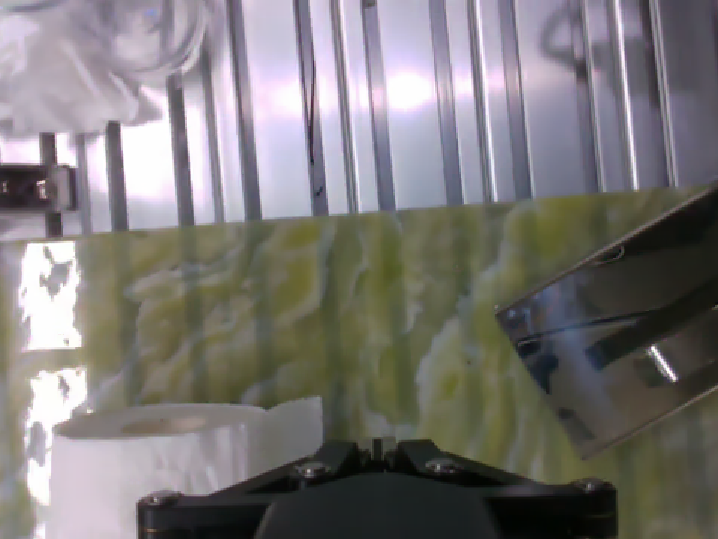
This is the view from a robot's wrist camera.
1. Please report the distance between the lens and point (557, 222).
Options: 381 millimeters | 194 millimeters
381 millimeters
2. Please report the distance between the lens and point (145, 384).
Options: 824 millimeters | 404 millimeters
404 millimeters
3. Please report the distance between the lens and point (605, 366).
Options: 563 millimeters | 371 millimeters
371 millimeters
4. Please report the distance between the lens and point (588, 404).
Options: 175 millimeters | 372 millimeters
372 millimeters
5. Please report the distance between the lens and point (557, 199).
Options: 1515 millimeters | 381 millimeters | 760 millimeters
381 millimeters
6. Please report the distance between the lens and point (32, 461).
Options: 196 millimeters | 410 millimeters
410 millimeters
